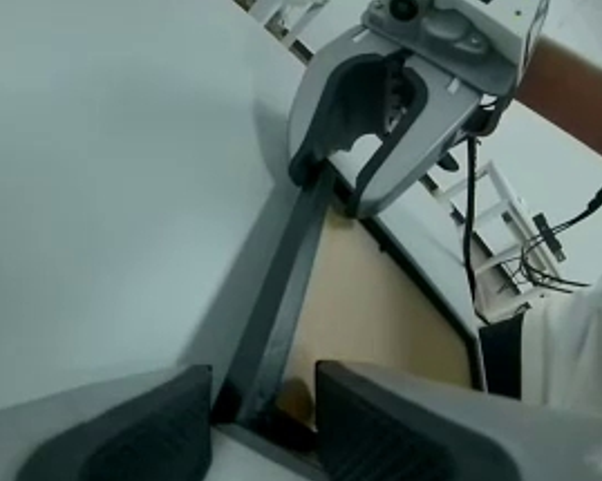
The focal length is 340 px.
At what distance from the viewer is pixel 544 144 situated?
10.001ft

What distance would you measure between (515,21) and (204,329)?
0.683 ft

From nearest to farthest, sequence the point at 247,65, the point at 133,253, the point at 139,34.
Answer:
the point at 133,253
the point at 139,34
the point at 247,65

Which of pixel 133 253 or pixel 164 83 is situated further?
pixel 164 83

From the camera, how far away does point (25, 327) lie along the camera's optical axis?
0.081 meters

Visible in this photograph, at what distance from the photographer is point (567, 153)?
3025 mm

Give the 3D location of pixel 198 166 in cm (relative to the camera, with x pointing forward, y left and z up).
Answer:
(16.6, 5.3, 3.8)

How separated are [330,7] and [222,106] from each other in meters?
3.444

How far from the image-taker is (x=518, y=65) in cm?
16.1

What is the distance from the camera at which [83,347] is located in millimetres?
91

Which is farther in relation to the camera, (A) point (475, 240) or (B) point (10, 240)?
(A) point (475, 240)

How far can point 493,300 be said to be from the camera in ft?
11.005

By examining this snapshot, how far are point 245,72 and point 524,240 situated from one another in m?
2.294

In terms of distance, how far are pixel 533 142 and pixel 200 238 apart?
3950 millimetres

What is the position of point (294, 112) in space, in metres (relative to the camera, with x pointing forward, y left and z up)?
(0.200, 0.003, 0.080)

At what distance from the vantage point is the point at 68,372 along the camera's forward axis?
8.5 centimetres

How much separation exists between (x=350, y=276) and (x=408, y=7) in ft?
0.543

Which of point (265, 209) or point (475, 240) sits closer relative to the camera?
point (265, 209)

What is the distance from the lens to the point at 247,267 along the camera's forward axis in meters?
0.156

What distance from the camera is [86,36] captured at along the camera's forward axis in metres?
0.148

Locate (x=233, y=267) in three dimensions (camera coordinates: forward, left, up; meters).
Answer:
(0.151, 0.030, -0.013)

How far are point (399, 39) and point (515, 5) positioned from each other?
0.072 m

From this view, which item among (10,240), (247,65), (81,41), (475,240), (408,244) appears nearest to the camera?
(10,240)
